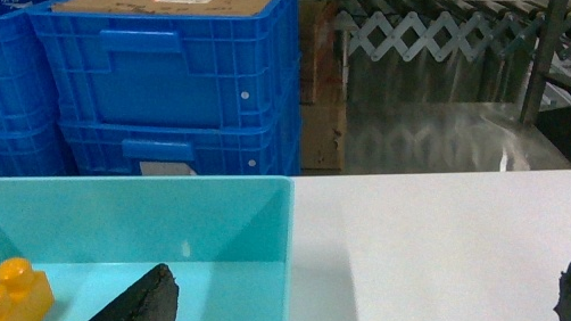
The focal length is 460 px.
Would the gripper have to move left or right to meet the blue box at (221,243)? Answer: Left.
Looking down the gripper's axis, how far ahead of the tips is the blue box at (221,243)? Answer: The blue box at (221,243): 27.9 cm.
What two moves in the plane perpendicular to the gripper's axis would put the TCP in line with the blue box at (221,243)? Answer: You'd move 11.2 cm left and 22.9 cm down.
